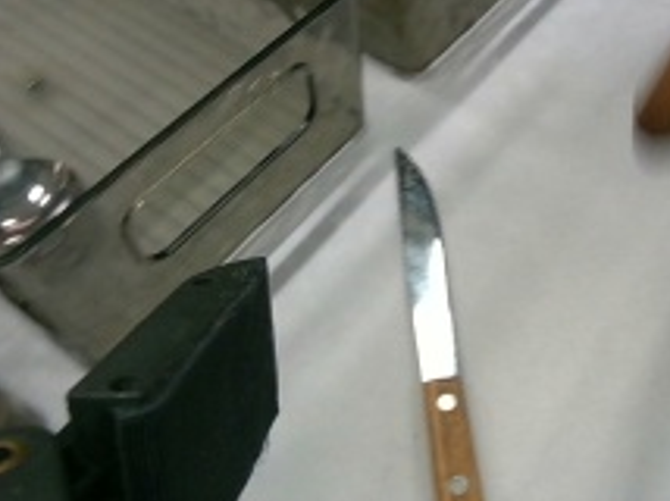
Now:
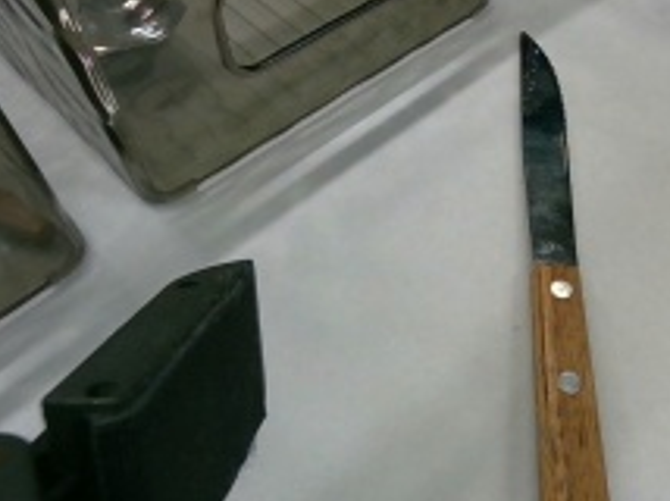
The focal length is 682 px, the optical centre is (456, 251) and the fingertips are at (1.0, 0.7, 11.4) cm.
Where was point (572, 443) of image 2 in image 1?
out of view
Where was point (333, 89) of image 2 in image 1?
[236, 239]
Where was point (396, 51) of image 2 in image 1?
[287, 191]
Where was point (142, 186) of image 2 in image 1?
[81, 355]
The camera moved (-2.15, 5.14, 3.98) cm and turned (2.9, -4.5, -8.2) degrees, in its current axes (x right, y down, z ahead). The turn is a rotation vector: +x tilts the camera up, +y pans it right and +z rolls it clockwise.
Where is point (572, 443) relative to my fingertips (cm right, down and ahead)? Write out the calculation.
In image 1: out of view, so can't triangulate
Estimated depth ≈ 15.6 cm
Right of the camera = (x - centre x) · depth / focal length = (572 - 456) · 15.6 / 682 = 2.7 cm
Down from the camera = (y - centre y) · depth / focal length = (443 - 251) · 15.6 / 682 = 4.4 cm
Offset = (right, down, depth) - fingertips = (2.7, 4.4, 15.6) - (1.0, 0.7, 11.4) = (1.7, 3.7, 4.2) cm
Would closing now pinch that exact spot? no
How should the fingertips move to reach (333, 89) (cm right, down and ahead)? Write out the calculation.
In image 1: (236, 239)
Lens distortion: small
Corrected for the turn = (236, 239) rotated by (-2.9, 4.5, 8.2) degrees = (295, 247)
Shift in y = 247 - 89 = 158 px
Pixels from centre = 247 - 251 = -4 px
Depth = (focal length · move down - pixels from centre · move ahead) / shift = (682 · 5.14 - (-4) · 3.98) / 158 = (3505.48 - (-15.92)) / 158 = 3521.4 / 158 = 22.3 cm
Right of the camera = (x - centre x) · depth / focal length = (333 - 456) · 22.3 / 682 = -4.0 cm
Down from the camera = (y - centre y) · depth / focal length = (89 - 251) · 22.3 / 682 = -5.3 cm
Offset = (right, down, depth) - fingertips = (-4.0, -5.3, 22.3) - (1.0, 0.7, 11.4) = (-5.0, -6.0, 10.9) cm
Would closing now pinch that exact spot? no
